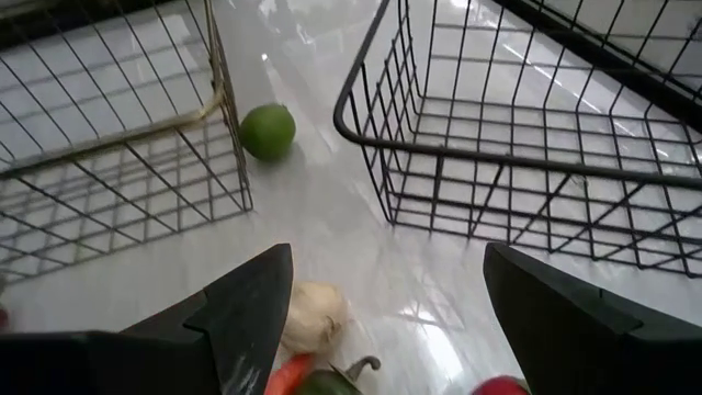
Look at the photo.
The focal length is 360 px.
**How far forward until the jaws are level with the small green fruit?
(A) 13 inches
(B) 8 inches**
B

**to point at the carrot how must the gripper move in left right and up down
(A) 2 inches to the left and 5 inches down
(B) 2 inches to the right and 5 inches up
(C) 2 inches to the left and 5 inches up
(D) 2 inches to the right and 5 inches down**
A

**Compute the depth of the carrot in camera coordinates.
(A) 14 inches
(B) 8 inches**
B

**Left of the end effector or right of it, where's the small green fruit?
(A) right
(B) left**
B

